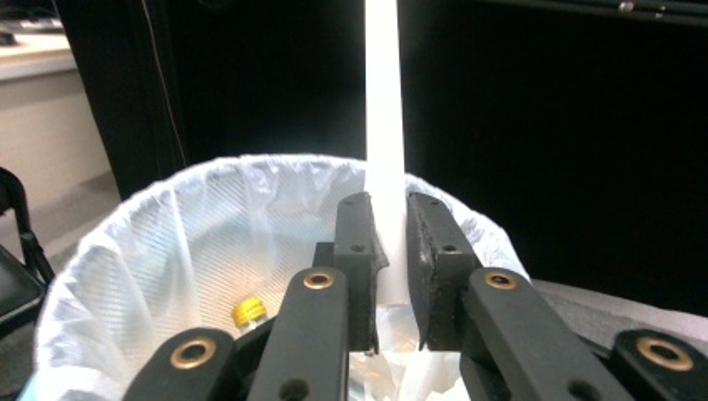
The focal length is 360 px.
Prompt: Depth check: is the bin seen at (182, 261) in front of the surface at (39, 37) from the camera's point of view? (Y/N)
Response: Y

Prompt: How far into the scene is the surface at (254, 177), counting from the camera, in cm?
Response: approx. 27.8 centimeters

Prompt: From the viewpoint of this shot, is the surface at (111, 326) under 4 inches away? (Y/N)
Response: N

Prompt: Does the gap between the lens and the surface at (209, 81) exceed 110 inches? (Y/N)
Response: N

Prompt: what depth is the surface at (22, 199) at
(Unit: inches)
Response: approx. 27.2 inches

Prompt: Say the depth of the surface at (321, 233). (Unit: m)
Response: approx. 0.314 meters

